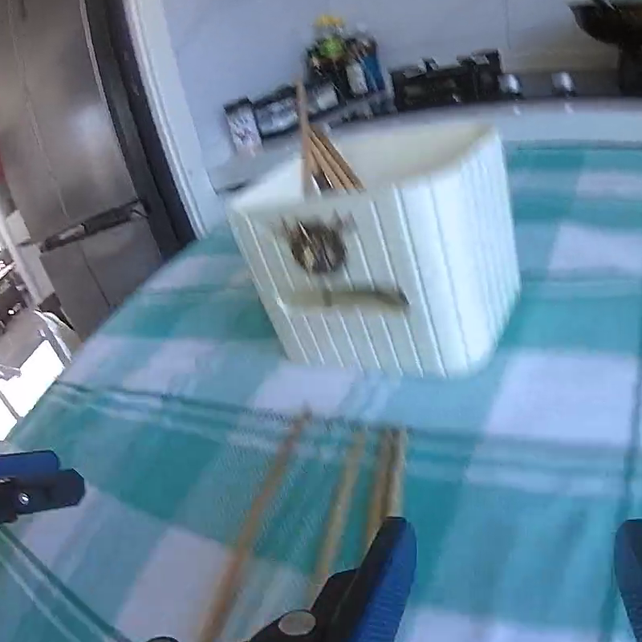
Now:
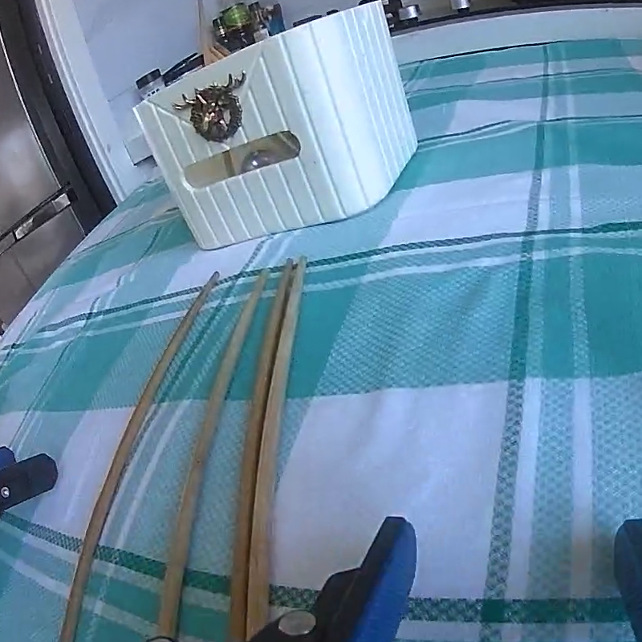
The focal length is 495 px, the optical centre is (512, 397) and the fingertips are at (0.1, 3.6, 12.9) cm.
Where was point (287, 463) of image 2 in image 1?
out of view
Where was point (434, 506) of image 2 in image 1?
out of view
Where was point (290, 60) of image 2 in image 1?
[406, 220]
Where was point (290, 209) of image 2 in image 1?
[389, 354]
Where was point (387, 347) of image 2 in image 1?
[491, 571]
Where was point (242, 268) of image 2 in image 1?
[337, 410]
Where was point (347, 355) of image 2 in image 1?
[452, 570]
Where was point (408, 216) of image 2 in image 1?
[511, 394]
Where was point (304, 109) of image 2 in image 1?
[416, 271]
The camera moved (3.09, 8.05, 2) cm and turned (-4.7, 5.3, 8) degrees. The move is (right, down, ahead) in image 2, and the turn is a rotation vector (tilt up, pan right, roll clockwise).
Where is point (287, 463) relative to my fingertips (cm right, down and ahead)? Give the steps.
Match in image 1: out of view, so can't triangulate
Estimated depth ~ 16.0 cm
Right of the camera ~ -7.9 cm
Down from the camera ~ 2.3 cm
Offset = (right, down, depth) - fingertips = (-7.9, 2.3, 16.0) - (0.1, 3.6, 12.9) = (-8.0, -1.3, 3.1) cm
Between the fingers? no
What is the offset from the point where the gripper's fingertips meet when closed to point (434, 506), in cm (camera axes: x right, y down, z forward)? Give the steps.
Match in image 1: out of view, so can't triangulate
Estimated depth ~ 14.2 cm
Right of the camera = (x - centre x) * depth / focal length = (434 - 512) * 14.2 / 495 = -2.2 cm
Down from the camera = (y - centre y) * depth / focal length = (506 - 397) * 14.2 / 495 = 3.1 cm
Offset = (right, down, depth) - fingertips = (-2.2, 3.1, 14.2) - (0.1, 3.6, 12.9) = (-2.3, -0.5, 1.3) cm
Between the fingers? maybe
